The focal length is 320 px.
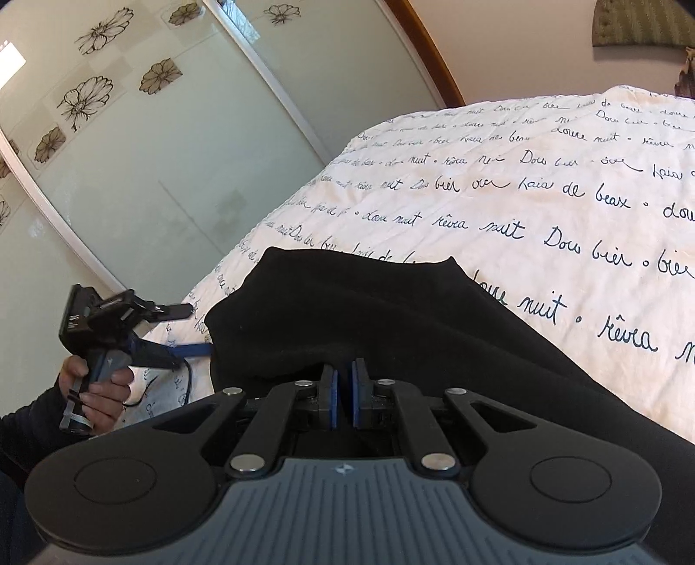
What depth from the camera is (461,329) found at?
210mm

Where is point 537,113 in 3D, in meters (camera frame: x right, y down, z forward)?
(0.289, -0.269, 0.370)

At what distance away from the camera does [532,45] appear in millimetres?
823

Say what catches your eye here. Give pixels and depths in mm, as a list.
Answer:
- pants (392, 321): 230 mm

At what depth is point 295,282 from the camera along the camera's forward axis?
34.4 centimetres

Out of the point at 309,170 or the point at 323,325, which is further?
the point at 309,170

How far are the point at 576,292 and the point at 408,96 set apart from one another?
135.8 cm

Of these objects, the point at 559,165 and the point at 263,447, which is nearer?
the point at 263,447

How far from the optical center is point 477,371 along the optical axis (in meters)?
0.173

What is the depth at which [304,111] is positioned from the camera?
3.238ft

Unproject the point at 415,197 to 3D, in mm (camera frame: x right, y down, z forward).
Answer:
(87, -118, 383)

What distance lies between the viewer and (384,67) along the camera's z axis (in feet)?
3.680

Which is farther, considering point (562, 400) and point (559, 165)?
point (559, 165)

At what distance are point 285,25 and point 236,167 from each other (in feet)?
1.925

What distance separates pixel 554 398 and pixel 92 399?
421 mm

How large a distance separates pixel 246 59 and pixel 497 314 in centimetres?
104.8

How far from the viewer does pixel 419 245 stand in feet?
1.019

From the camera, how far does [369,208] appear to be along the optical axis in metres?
0.429
